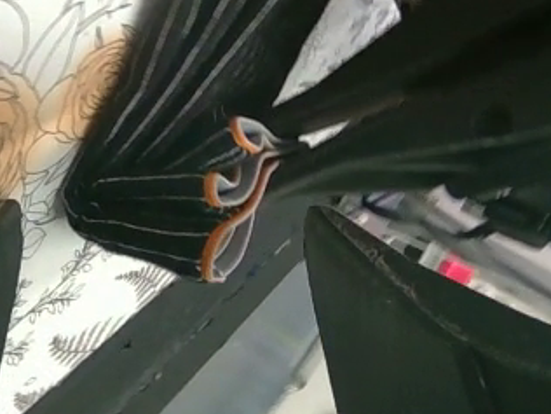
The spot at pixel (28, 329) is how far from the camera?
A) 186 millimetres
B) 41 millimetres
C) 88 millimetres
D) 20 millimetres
A
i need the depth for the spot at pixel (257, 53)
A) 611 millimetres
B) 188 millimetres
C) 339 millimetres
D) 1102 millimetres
B
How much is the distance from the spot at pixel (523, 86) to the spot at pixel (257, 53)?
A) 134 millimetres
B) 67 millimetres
B
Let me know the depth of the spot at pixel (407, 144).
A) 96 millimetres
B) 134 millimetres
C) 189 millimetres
C
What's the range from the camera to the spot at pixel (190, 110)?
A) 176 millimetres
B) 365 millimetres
A
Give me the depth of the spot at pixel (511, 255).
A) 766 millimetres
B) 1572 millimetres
A
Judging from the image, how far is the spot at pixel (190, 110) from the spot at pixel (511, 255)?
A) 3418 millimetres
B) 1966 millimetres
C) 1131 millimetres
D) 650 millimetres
D
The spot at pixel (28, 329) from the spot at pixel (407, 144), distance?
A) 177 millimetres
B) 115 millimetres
B
